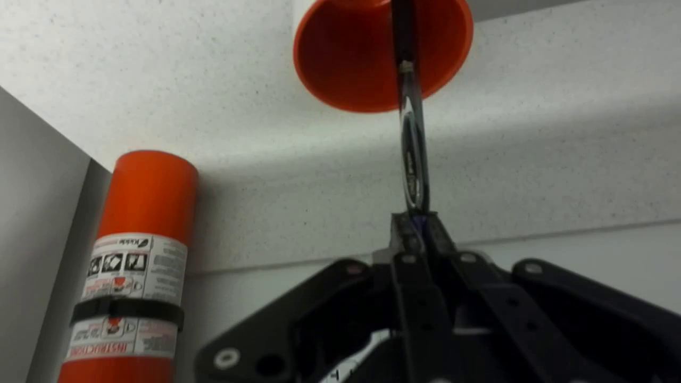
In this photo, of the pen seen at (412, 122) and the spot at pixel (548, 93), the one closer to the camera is the pen seen at (412, 122).
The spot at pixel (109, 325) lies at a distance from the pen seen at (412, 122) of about 28.8 cm.
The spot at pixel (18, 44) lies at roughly 27.9 cm from the camera.
